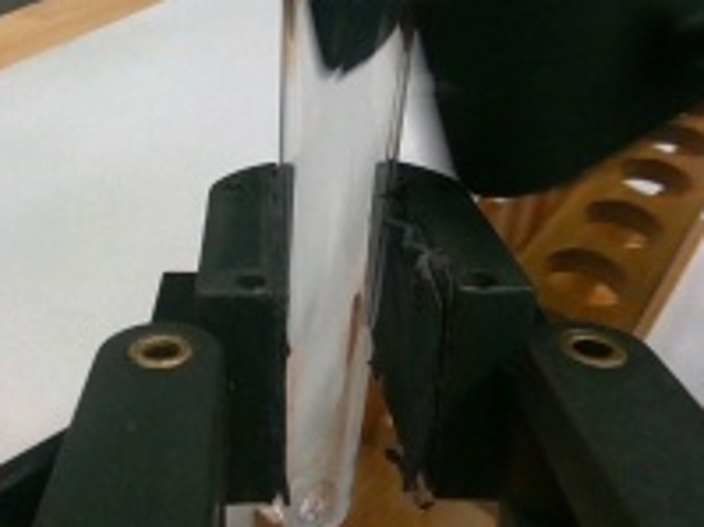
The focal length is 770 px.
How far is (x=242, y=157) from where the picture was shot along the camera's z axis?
38.6 centimetres

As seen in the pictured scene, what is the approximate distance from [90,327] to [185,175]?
10.6 centimetres

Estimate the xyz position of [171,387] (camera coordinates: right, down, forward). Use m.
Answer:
(-0.016, 0.011, 0.066)

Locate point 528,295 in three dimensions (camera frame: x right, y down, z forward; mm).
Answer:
(16, 3, 76)

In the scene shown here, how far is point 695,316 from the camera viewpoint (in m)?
0.339

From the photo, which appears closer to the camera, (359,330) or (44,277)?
(359,330)

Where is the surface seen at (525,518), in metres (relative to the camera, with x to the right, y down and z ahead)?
(0.017, 0.025, 0.080)

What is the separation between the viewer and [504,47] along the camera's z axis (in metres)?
0.065

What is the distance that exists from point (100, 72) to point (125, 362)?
0.404 meters

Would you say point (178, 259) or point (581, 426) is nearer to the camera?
point (581, 426)

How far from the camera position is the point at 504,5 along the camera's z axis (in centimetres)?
6.3

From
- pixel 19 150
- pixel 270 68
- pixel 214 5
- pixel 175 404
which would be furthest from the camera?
pixel 214 5

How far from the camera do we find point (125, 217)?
0.341 meters

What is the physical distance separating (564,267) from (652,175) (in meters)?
0.063

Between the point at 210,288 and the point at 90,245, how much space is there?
26.6 centimetres

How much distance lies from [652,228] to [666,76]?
0.579 feet

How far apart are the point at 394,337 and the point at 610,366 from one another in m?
0.025

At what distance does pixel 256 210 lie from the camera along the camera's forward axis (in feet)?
0.303

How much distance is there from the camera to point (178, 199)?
1.161ft

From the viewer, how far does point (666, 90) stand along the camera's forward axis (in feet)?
0.240

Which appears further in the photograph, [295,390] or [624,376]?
[295,390]

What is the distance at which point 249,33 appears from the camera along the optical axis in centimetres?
49.0

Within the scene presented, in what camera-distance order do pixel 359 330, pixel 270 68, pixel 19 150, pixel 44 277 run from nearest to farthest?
pixel 359 330 < pixel 44 277 < pixel 19 150 < pixel 270 68
